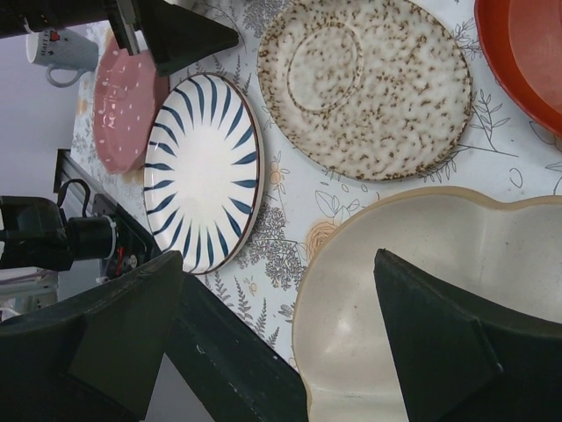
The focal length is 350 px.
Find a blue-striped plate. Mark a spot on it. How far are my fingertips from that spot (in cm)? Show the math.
Where the fingertips would meet: at (278, 259), depth ≈ 14.9 cm
Blue-striped plate: at (204, 167), depth ≈ 35.5 cm
Forward = object depth - fingertip depth = 35.5 - 14.9 = 20.6 cm
Right of the fingertips ≈ -7.8 cm
Down from the fingertips ≈ -6.8 cm
Distance = √(forward² + right² + down²) = √(20.6² + (-7.8)² + (-6.8)²) = 23.1 cm
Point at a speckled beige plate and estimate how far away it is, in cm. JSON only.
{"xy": [365, 81], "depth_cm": 23.2}
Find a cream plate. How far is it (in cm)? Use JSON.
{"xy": [496, 250], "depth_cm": 15.6}
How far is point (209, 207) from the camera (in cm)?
34.9
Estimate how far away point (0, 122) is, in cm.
61.1
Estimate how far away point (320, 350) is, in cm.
23.3
